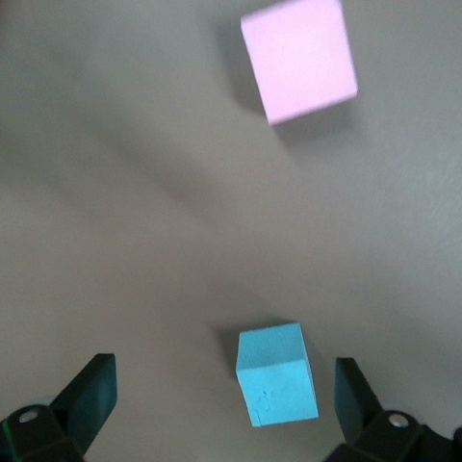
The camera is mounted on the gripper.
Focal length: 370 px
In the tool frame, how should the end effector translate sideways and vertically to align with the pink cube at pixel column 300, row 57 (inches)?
right 1.6 in, up 6.5 in
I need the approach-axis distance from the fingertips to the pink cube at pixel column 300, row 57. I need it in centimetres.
8.0 cm
